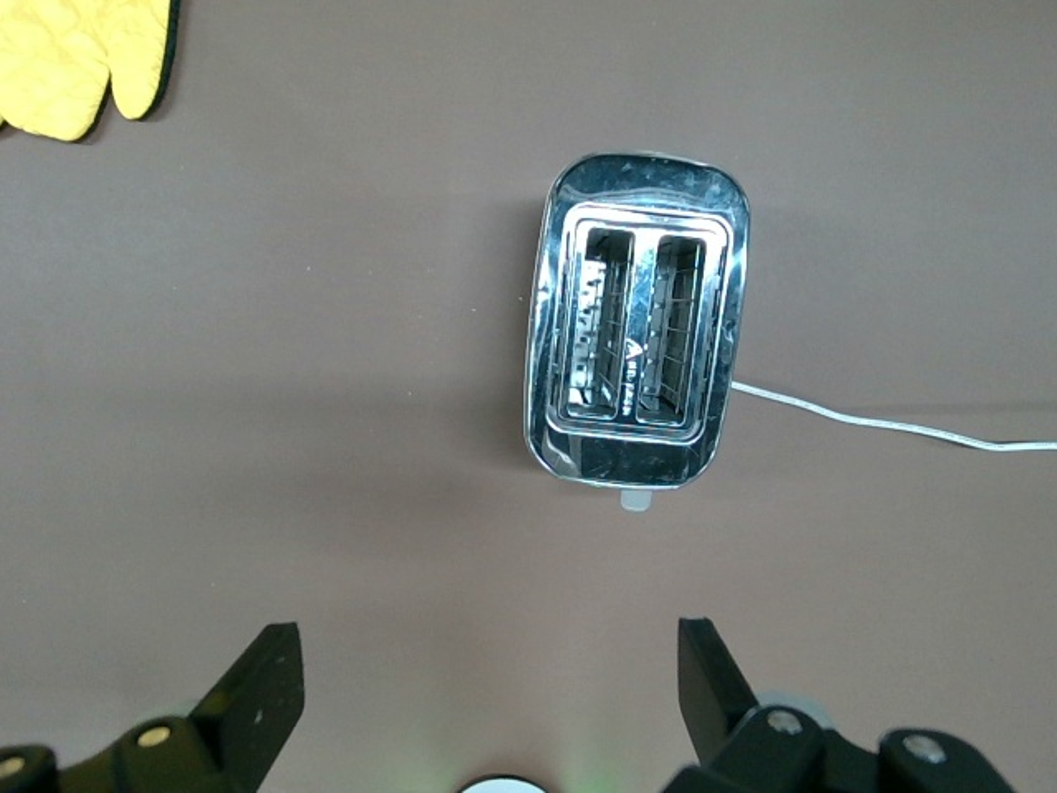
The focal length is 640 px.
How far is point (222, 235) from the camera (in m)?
0.642
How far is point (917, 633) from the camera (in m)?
0.696
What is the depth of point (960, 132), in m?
0.622
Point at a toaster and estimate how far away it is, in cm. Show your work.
Location: (638, 337)
Endpoints: (614, 487), (654, 155)
Size in the image = sqrt((654 - 614)^2 + (487 - 155)^2) = 334 px
Actual size ≈ 24.6 cm
Distance = focal length * actual size / size in the image = 640 * 24.6 / 334 = 47.1 cm
